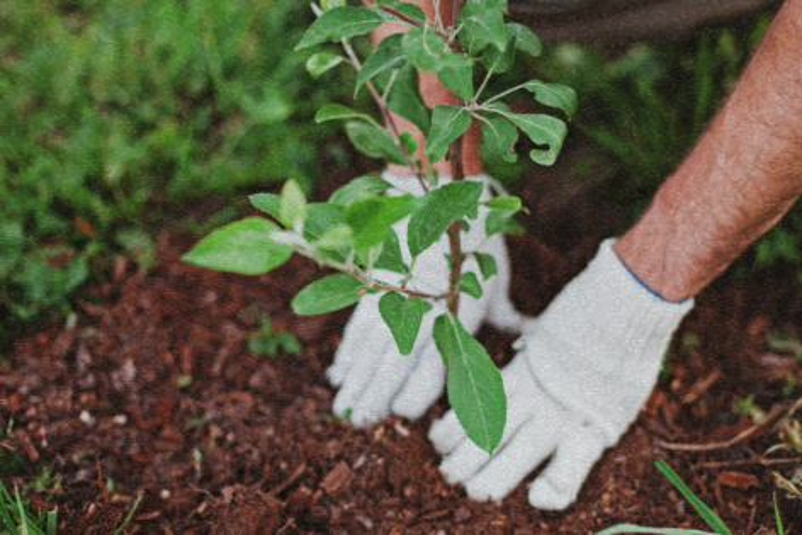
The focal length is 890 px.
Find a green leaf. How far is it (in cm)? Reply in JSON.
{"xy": [471, 382], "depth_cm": 49.9}
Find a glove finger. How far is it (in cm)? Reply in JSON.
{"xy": [515, 459], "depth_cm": 64.0}
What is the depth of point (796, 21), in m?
0.521
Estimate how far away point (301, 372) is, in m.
0.710
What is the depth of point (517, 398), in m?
0.656
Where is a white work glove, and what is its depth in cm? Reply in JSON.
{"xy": [568, 386], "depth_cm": 64.4}
